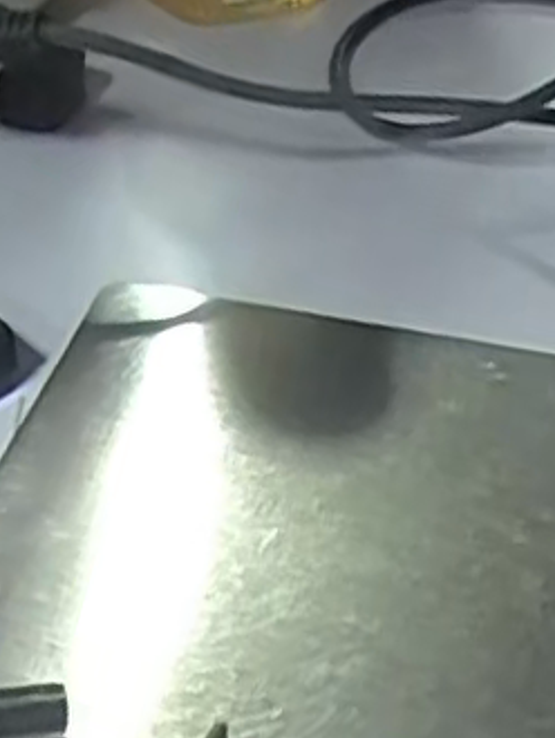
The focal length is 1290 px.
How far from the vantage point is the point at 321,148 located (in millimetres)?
362

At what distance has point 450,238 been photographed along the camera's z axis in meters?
0.337

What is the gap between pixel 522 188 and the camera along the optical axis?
35.1 cm

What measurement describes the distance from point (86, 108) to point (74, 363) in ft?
0.361

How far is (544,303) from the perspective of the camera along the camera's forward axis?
1.026 ft

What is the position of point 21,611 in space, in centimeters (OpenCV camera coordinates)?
(-4.7, 4.4, 24.1)

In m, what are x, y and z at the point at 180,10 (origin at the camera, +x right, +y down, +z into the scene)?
(-0.033, -0.121, 0.424)

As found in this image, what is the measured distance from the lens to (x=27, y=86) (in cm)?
36.0

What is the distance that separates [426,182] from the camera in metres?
0.352

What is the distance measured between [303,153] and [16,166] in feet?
0.264

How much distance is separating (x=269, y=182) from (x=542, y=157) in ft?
0.259

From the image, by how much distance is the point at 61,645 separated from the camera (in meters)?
0.235

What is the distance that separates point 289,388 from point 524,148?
0.124 metres

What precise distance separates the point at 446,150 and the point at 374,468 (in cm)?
12.4

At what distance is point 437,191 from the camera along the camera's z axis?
13.79 inches

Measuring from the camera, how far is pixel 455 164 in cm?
35.8

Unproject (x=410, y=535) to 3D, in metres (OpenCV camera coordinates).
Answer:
(0.026, 0.032, 0.256)
